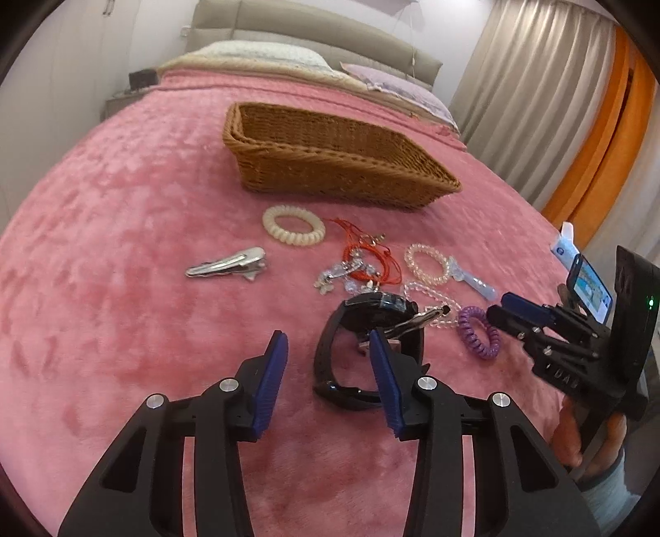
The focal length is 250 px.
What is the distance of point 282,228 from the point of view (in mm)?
209

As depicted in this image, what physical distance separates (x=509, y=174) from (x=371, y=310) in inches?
82.33

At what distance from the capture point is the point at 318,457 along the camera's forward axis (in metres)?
0.10

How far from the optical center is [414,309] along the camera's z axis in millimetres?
142

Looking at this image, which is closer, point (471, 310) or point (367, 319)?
point (367, 319)

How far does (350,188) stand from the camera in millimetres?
260

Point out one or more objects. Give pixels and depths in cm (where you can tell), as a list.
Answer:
- silver hair clip [227,267]: 15.9 cm
- pink plush blanket [124,248]: 14.2 cm
- purple coil tie [479,333]
- clear bead bracelet [427,264]
- cream coil tie [294,225]
- orange curtain [598,145]

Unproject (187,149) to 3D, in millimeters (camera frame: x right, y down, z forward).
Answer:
(-186, -162, 266)

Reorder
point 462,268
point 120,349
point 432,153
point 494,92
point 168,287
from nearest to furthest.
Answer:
point 120,349 → point 168,287 → point 462,268 → point 432,153 → point 494,92

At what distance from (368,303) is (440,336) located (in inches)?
3.39

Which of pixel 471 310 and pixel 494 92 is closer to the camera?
pixel 471 310

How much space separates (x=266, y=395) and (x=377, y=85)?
142.0cm

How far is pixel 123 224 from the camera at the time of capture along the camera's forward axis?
0.16 m

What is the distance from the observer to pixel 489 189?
0.67 m

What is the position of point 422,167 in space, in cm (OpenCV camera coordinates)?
(13.8, -15.8, 34.0)

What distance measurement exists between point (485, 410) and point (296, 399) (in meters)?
0.09

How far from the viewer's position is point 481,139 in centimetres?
169.6

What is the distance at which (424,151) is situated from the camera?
0.34m
